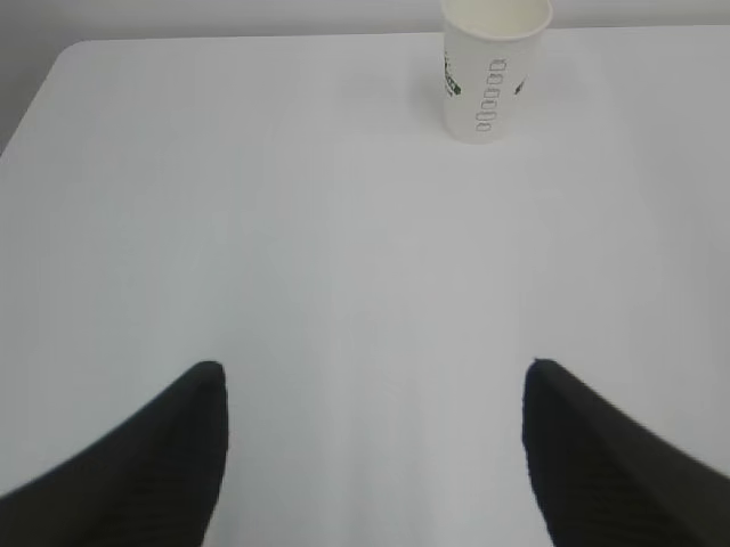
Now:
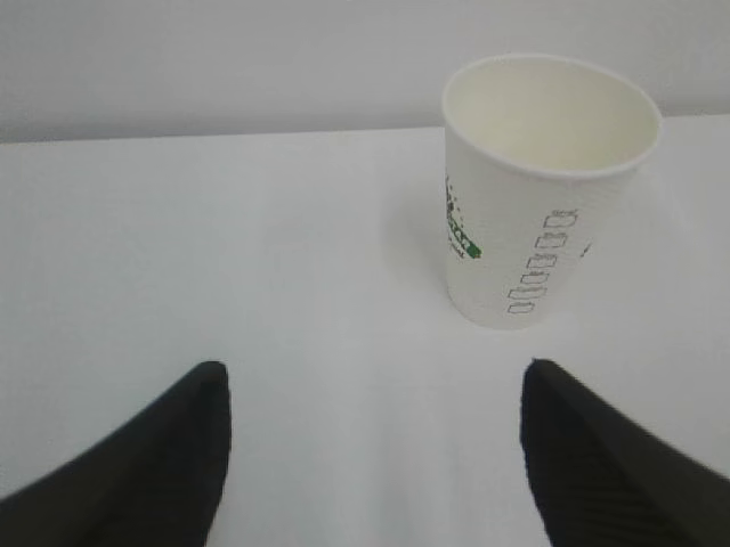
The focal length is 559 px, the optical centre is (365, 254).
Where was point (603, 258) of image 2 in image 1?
[541, 109]
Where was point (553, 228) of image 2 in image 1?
[494, 71]
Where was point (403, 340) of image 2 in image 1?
[418, 147]
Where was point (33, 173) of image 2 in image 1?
[190, 56]
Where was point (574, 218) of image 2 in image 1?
[504, 64]
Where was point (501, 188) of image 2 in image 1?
[468, 48]
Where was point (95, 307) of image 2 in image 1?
[245, 128]
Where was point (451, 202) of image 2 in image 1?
[446, 62]
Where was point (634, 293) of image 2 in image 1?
[554, 127]
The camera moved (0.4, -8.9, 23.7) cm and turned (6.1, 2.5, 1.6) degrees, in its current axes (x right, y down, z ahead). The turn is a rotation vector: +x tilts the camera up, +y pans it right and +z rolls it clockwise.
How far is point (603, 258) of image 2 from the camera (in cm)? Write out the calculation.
Match in image 1: (541, 109)
Lens distortion: small
With the camera's turn undone = (541, 109) rotated by (-6.1, -2.5, -1.6) degrees = (508, 168)
Parallax in x = 508 − 603 = -95 px
Pixels from centre = 508 − 365 = 143 px
Depth = (focal length × move right − pixels from centre × move ahead) ÷ parallax = (559 × 0.4 − 143 × 23.7) ÷ (-95) = (223.6 − 3389.1) ÷ (-95) = -3165.5 ÷ (-95) = 33.3 cm
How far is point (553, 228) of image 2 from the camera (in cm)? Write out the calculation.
Match in image 1: (494, 71)
Lens distortion: small
With the camera's turn undone = (494, 71) rotated by (-6.1, -2.5, -1.6) degrees = (461, 133)
Parallax in y = 133 − 228 = -95 px
Pixels from centre = 133 − 254 = -121 px
Depth = (focal length × move down − pixels from centre × move ahead) ÷ parallax = (559 × (-8.9) − (-121) × 23.7) ÷ (-95) = (-4975.1 − (-2867.7)) ÷ (-95) = -2107.4 ÷ (-95) = 22.2 cm
